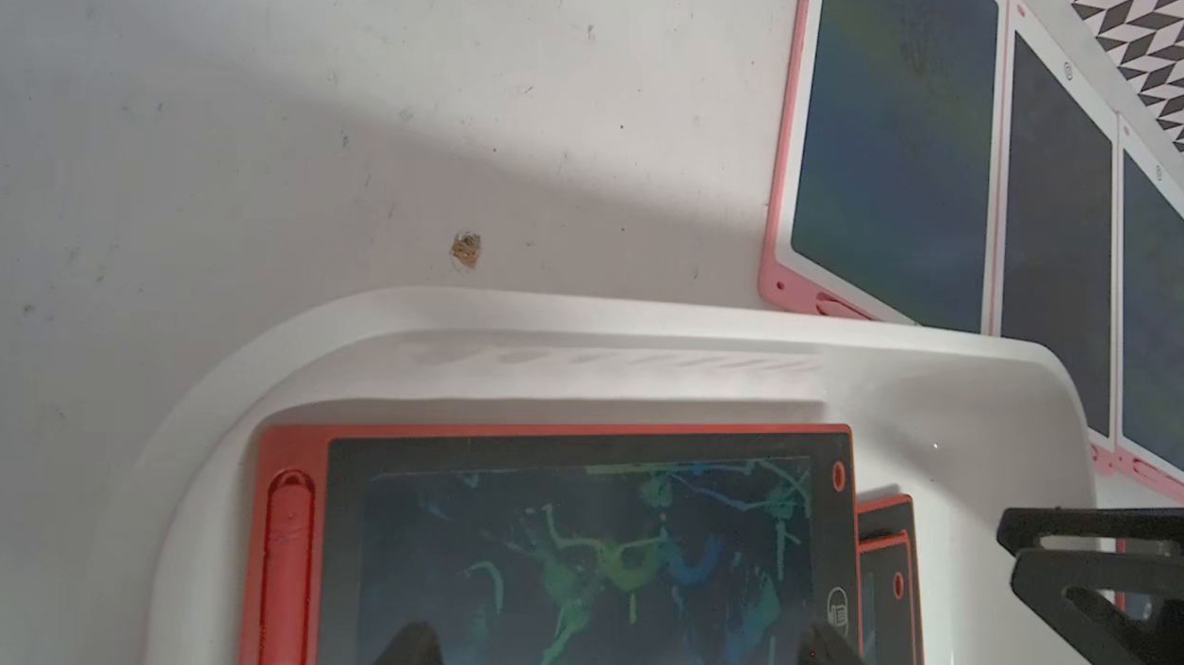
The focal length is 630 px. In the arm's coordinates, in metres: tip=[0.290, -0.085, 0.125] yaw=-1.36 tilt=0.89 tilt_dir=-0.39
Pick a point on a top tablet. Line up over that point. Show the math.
Top tablet: pixel (572, 591)
Going straight down, the gripper lands at: (391, 578)
Gap right in the picture ≈ 0.054 m
Gap up in the picture ≈ -0.009 m
Picture right, in the arm's axes = (cos(yaw), sin(yaw)) = (cos(-1.36), sin(-1.36)) = (0.209, -0.978)
Picture up, in the arm's axes = (-sin(yaw), cos(yaw)) = (0.978, 0.209)
Move = gap right × picture right + gap up × picture up = 0.054 × (0.209, -0.978) + (-0.009) × (0.978, 0.209) = (0.002, -0.055) m
Target = tip + move = (0.290, -0.085) + (0.002, -0.055) = (0.292, -0.140) m
Length of the move = √(0.002² + (-0.055)²) = 0.055 m
Already lined up (within 0.02 m)? 0.055 ≥ 0.02, so no
